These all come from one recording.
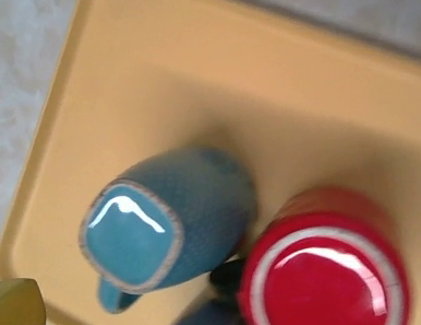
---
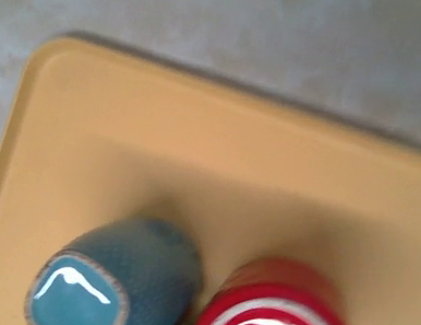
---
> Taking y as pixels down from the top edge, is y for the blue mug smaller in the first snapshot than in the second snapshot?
yes
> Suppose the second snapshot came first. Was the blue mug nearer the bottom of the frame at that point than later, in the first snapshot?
yes
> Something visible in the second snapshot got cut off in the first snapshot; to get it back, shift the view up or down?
up
